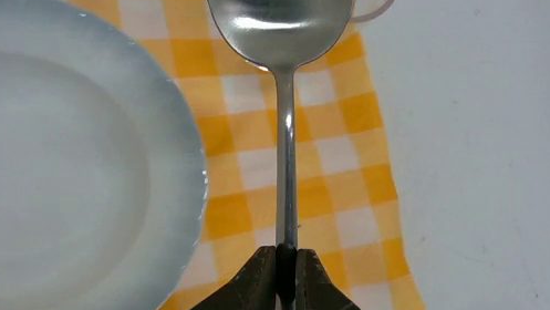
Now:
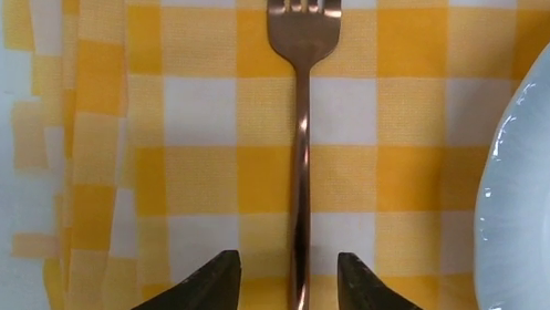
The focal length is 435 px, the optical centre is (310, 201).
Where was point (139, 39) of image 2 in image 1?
out of view
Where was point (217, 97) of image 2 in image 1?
out of view
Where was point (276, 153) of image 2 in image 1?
out of view
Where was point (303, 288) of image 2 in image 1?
out of view
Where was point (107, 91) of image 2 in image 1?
out of view
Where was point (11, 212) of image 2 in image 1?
out of view
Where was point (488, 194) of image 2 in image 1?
out of view
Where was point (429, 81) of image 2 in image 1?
out of view
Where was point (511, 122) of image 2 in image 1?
out of view
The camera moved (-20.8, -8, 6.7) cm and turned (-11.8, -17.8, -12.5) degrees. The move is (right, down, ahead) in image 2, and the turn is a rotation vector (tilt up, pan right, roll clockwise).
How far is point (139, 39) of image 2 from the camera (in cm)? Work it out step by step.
In image 1: out of view, so can't triangulate
Depth ~ 15.2 cm
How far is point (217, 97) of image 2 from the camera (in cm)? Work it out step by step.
In image 1: out of view, so can't triangulate
Depth ~ 15.6 cm
